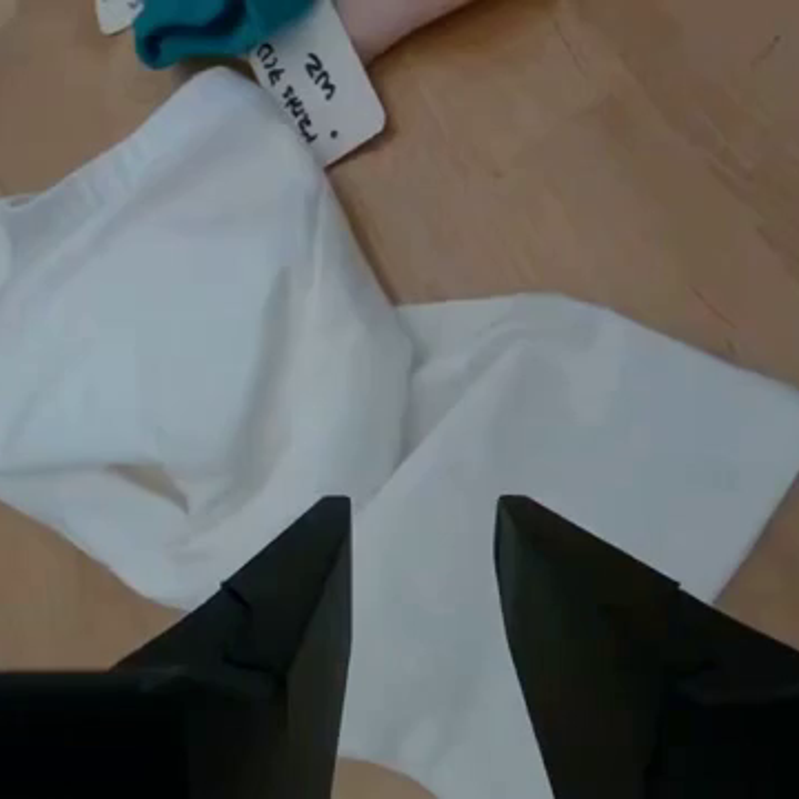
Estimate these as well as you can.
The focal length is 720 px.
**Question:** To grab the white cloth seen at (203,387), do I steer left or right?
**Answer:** My answer: left.

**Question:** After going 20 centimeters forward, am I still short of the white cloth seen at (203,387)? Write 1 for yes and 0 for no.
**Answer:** 0

